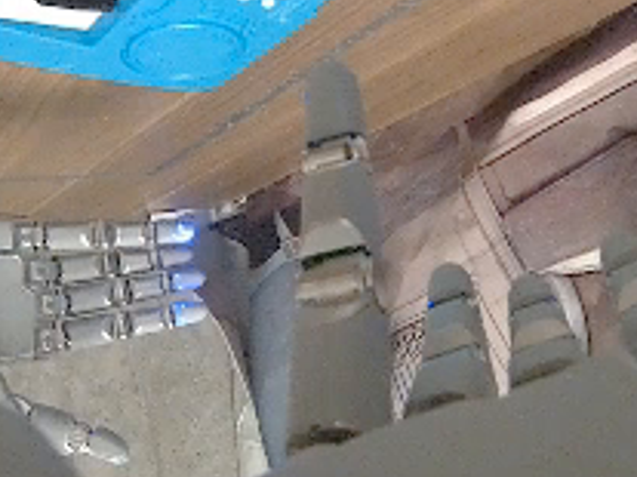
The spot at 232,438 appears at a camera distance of 42.2 inches.
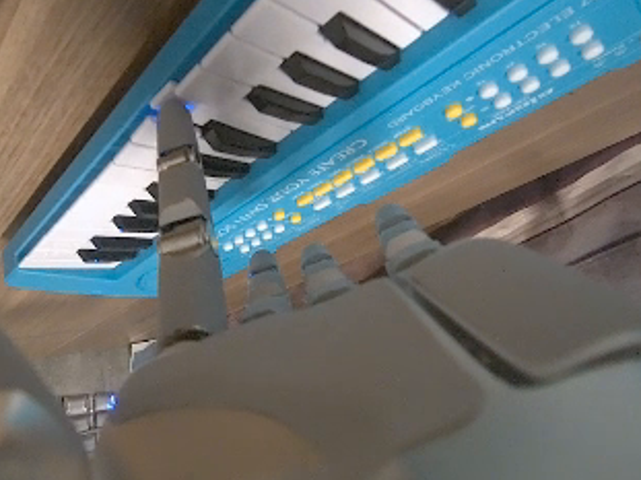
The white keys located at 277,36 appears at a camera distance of 5.7 inches.
